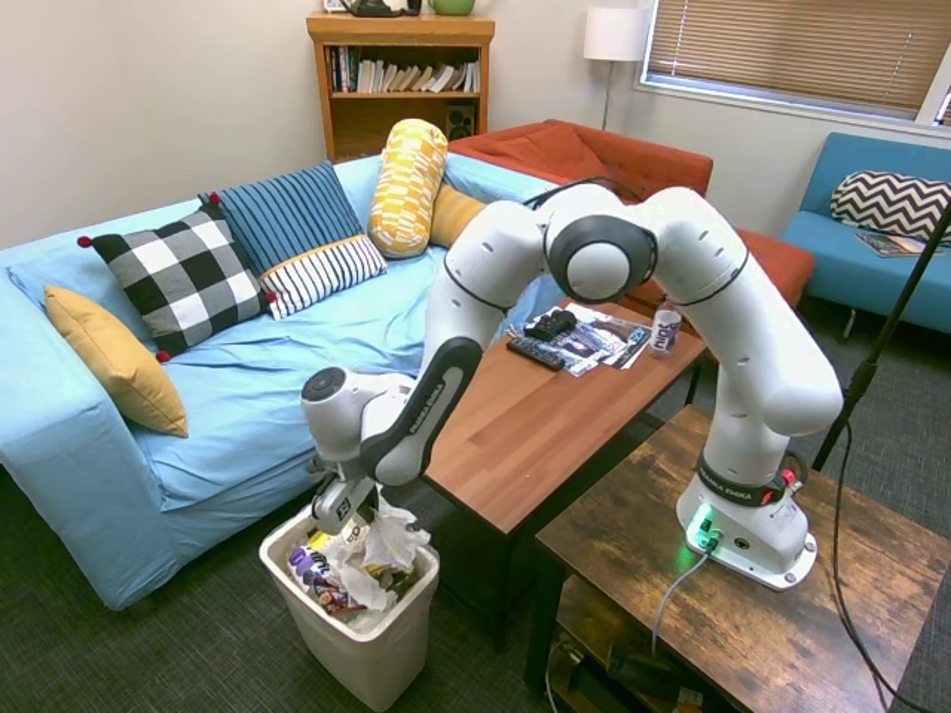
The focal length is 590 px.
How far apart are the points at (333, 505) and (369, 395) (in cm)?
19.2
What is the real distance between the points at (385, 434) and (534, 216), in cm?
35.0
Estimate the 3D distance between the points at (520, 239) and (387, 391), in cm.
30.6
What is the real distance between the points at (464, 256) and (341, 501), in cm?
45.2
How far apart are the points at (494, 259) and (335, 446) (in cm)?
37.6
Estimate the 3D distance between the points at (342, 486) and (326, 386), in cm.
18.3
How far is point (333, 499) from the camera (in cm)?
91.6
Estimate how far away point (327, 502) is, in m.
0.910
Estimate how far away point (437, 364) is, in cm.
76.0
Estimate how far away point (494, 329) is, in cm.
78.7
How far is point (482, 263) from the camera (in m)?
0.738
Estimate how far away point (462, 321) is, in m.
0.758
